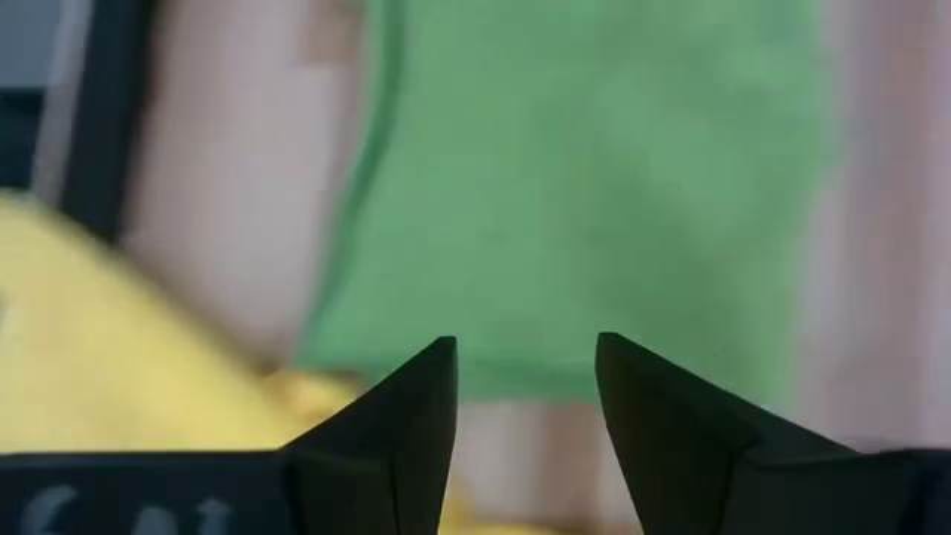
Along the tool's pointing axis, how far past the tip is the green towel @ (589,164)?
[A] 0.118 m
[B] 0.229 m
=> [A]
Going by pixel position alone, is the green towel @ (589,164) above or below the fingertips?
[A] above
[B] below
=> [A]
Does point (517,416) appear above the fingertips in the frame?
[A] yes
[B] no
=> [B]
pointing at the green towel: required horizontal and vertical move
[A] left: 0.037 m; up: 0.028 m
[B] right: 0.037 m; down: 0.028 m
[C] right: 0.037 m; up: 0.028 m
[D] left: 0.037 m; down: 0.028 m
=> [C]
